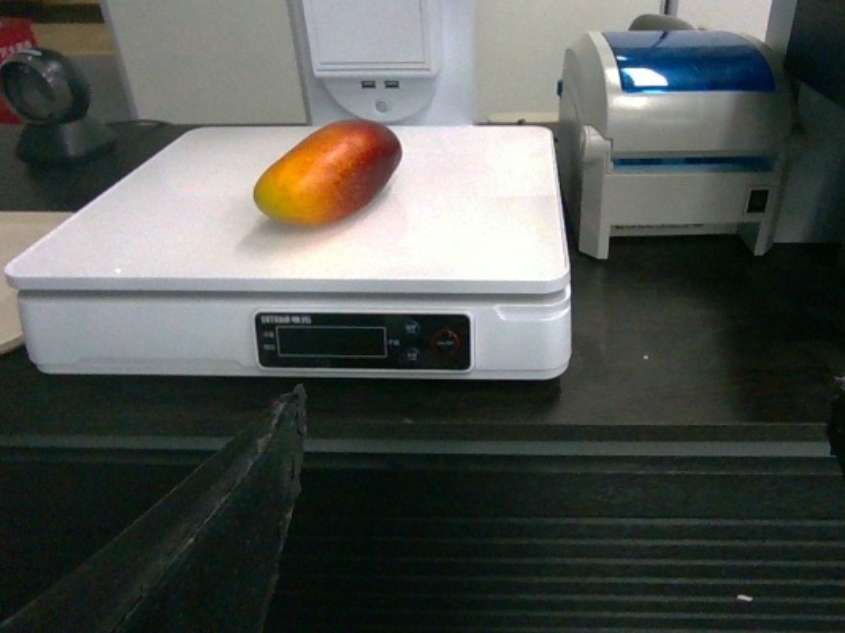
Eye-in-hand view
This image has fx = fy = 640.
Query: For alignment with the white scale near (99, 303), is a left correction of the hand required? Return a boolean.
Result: true
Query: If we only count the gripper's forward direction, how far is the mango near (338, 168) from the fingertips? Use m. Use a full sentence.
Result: The axial distance from the jaws to the mango near (338, 168) is 0.318 meters.
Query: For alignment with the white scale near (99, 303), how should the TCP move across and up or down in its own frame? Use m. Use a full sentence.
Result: It's 0.260 meters to the left and 0.147 meters down in the gripper's frame.
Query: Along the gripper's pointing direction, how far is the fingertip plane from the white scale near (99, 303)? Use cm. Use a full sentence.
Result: The forward offset of the white scale near (99, 303) from the gripper's fingertips along the tool axis is 24.9 centimeters.
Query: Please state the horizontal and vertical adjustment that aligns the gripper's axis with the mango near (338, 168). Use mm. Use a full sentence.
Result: Move the gripper 119 millimeters to the left and 85 millimeters down.
